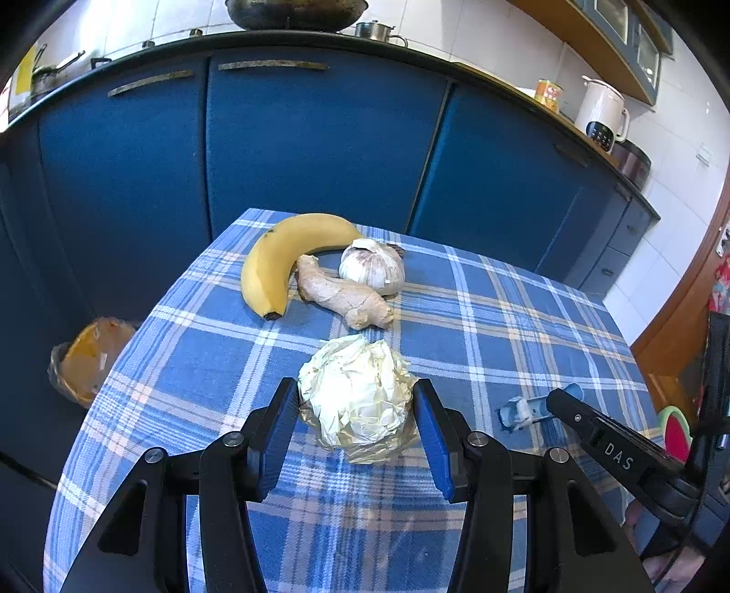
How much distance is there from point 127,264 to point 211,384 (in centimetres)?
48.3

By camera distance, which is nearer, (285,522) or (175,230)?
(285,522)

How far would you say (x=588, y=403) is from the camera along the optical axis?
7.27 inches

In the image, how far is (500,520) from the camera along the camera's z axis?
4.3 cm

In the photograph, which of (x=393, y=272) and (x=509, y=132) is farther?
(x=509, y=132)

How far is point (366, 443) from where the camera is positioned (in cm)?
10.1

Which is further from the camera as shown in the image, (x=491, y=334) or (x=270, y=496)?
(x=491, y=334)

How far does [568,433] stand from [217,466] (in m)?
0.23

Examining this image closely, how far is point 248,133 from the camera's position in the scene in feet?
1.12

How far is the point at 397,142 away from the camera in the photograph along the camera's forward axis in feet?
1.33

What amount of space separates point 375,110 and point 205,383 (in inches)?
16.99

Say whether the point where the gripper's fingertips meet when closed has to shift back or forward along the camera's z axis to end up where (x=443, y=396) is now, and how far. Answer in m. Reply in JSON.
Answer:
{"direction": "forward", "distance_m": 0.045}

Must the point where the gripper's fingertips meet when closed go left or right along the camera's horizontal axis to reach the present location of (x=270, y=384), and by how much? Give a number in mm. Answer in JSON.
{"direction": "left", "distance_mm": 53}

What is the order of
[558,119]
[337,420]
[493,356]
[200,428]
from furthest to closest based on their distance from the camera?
1. [558,119]
2. [493,356]
3. [200,428]
4. [337,420]

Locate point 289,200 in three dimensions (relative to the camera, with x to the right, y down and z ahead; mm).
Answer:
(-117, -189, 443)

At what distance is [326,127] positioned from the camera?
36.6 centimetres

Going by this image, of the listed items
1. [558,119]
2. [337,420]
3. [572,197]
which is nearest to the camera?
[337,420]

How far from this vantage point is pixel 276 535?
0.325 ft

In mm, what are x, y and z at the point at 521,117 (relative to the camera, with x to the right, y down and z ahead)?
(318, -379, 382)

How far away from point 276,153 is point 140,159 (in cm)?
23.6

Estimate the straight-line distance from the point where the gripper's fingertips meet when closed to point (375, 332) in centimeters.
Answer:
7.7

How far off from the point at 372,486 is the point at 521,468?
3.46 inches

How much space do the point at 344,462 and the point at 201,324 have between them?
13.5cm

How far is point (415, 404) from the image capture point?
0.11 m

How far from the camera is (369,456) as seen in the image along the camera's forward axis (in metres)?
0.11

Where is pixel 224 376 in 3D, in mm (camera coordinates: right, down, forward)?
(-83, 40, 157)

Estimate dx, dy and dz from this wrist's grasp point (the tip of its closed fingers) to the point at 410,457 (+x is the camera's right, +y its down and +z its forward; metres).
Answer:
(0.029, 0.048, 0.012)
